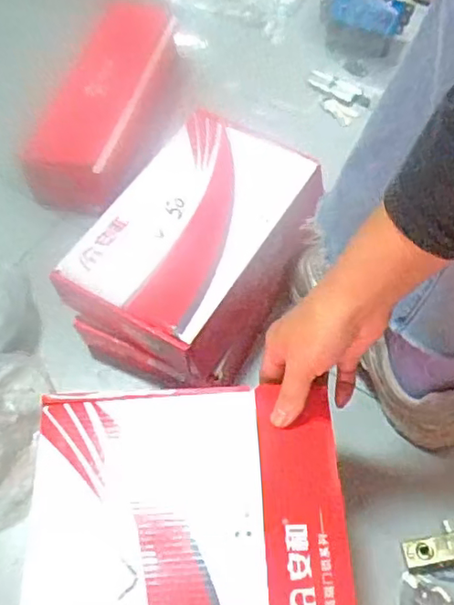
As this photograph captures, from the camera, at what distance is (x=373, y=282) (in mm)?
339

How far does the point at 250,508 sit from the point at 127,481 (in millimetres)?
83

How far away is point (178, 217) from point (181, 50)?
34.6cm

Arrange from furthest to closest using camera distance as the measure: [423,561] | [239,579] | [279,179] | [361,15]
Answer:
[361,15] > [279,179] > [423,561] > [239,579]

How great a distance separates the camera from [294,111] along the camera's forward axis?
31.08 inches

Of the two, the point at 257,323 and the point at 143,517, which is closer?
the point at 143,517

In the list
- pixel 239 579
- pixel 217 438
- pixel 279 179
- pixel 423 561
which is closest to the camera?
pixel 239 579

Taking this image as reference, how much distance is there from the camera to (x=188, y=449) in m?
0.411

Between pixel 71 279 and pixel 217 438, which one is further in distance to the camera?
pixel 71 279

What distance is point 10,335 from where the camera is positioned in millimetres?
580

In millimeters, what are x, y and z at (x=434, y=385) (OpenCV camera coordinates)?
(180, 72, 518)

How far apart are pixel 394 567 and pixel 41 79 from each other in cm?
91.1

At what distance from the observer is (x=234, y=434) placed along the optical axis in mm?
416

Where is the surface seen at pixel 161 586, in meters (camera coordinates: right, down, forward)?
(-0.040, 0.174, 0.372)

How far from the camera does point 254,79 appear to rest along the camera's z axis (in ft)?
2.631

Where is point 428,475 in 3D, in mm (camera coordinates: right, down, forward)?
(195, 167, 575)

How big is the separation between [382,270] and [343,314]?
3.6 cm

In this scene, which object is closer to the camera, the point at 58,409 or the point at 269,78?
the point at 58,409

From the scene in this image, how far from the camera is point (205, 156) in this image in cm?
63.2

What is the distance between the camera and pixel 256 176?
0.599 meters

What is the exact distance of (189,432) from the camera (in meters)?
0.415

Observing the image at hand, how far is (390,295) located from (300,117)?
1.645ft

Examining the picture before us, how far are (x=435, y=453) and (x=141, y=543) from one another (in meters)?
0.332
